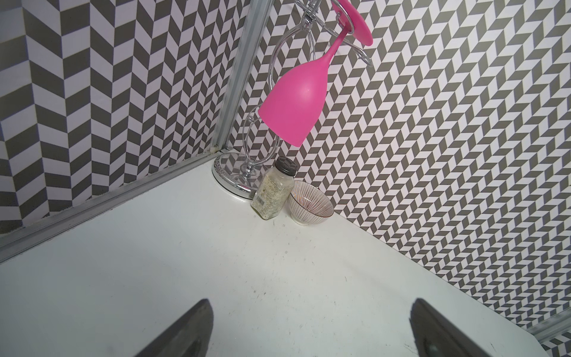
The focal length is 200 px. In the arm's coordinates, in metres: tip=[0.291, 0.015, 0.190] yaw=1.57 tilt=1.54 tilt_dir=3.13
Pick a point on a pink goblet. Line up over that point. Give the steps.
Pink goblet: at (296, 99)
Where the gripper would land: below the image
Gap right in the image ≈ -0.042 m
Gap up in the image ≈ 0.235 m
Image right, in the arm's axes = (cos(yaw), sin(yaw)) = (cos(1.57), sin(1.57)) = (0.001, 1.000)
Image up, in the arm's axes = (-sin(yaw), cos(yaw)) = (-1.000, 0.001)
Move = gap right × image right + gap up × image up = -0.042 × (0.001, 1.000) + 0.235 × (-1.000, 0.001) = (-0.235, -0.042) m
Target = tip + move = (0.291, 0.015) + (-0.235, -0.042) = (0.056, -0.027) m
Distance to move = √((-0.235)² + (-0.042)²) = 0.239 m
Lined up already (within 0.02 m)? 0.239 ≥ 0.02, so no
